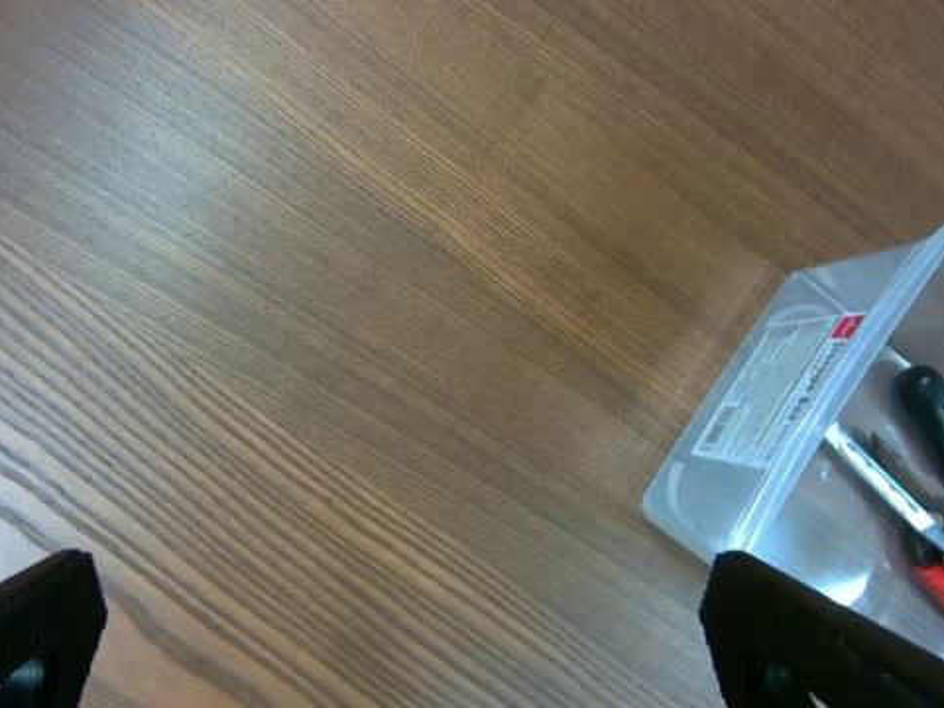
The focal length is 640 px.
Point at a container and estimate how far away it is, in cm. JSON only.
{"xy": [825, 376], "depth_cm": 25.3}
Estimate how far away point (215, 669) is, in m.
0.31
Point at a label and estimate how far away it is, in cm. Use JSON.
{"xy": [771, 394], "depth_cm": 28.3}
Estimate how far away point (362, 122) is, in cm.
31.7
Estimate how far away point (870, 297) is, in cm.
25.9
